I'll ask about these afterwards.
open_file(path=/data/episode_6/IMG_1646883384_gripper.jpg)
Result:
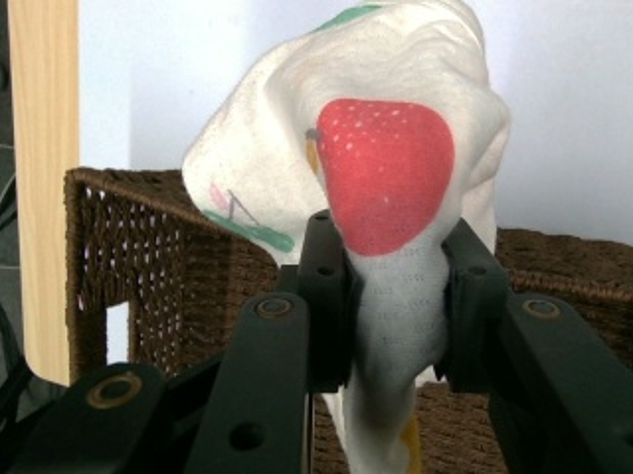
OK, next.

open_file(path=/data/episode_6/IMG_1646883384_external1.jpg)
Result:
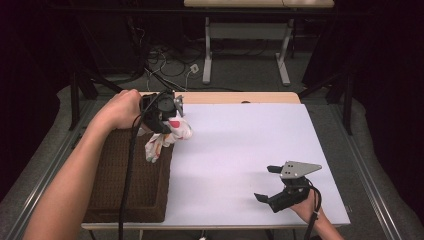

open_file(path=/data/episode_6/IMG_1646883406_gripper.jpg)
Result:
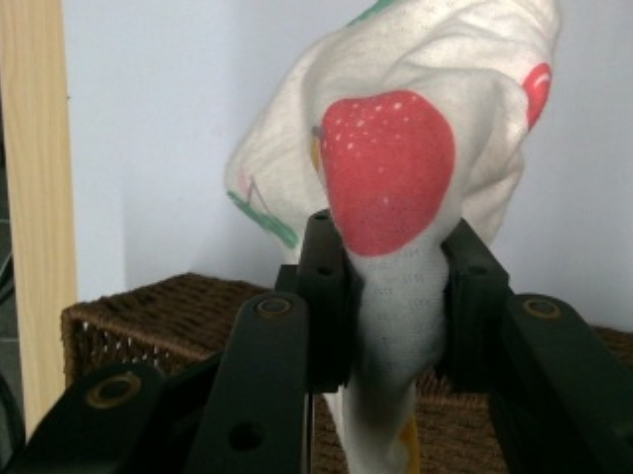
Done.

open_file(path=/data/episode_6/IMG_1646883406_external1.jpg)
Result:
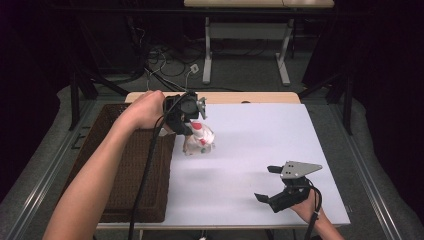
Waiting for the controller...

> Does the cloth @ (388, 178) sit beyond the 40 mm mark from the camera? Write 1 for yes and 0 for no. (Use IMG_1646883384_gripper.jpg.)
1
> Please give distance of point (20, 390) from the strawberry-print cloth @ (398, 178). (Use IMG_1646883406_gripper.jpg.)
1751 mm
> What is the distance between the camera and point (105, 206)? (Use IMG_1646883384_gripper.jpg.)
282 mm
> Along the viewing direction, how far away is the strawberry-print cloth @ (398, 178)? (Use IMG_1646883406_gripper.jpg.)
73 mm
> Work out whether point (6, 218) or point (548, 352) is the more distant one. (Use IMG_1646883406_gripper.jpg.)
Point (6, 218)
